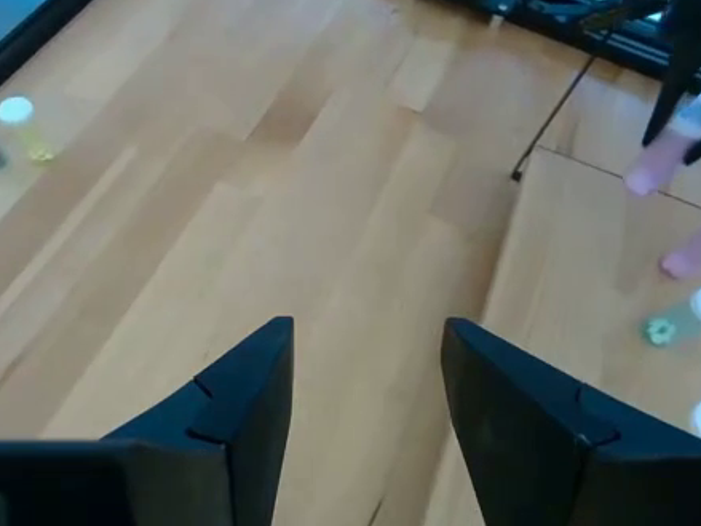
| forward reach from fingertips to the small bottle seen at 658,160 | 231 millimeters |
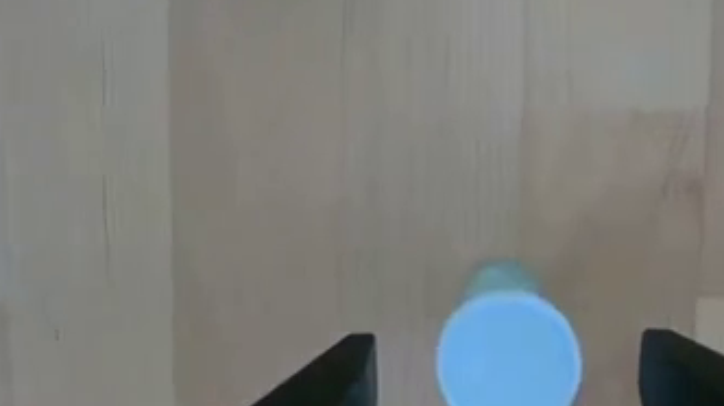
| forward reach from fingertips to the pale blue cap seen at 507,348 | 15 millimeters |
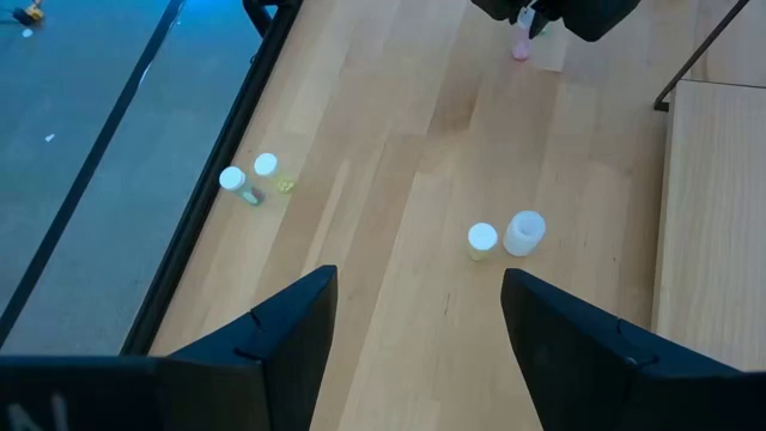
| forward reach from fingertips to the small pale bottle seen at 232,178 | 326 millimeters |
